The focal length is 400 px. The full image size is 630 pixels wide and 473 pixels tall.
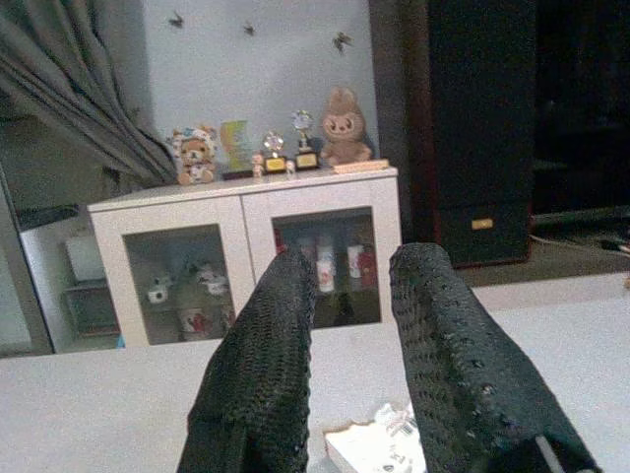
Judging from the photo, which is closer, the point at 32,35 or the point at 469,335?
the point at 469,335

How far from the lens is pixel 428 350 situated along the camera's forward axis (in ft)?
0.23

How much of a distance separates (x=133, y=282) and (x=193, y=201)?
24.1cm

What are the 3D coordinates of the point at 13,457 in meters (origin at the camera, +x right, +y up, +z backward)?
(-0.281, -0.203, -0.367)

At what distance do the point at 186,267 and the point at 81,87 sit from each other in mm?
591

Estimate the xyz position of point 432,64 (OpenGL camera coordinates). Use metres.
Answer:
(0.248, 0.377, -0.865)

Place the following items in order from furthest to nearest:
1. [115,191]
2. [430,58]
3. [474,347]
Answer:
[115,191] > [430,58] > [474,347]

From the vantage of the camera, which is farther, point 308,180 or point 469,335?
point 308,180

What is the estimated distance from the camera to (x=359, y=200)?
91.1cm

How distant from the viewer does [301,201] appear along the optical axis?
0.91 metres

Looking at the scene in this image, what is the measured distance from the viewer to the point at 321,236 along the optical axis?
3.183 ft

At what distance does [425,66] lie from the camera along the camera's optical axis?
0.88 meters

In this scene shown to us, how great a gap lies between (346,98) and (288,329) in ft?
3.73

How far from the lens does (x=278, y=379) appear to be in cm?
5.9

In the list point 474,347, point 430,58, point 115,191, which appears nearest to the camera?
point 474,347

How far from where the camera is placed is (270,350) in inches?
2.48

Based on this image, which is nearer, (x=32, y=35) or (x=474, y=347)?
(x=474, y=347)

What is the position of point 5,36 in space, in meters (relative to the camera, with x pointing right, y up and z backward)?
(-0.795, 0.509, -1.007)

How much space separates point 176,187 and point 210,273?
0.26 meters

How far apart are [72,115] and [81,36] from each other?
0.21m

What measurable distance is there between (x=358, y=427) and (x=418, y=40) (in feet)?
2.82

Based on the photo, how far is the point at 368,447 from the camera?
0.28 metres

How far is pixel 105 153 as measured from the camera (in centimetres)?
112.4
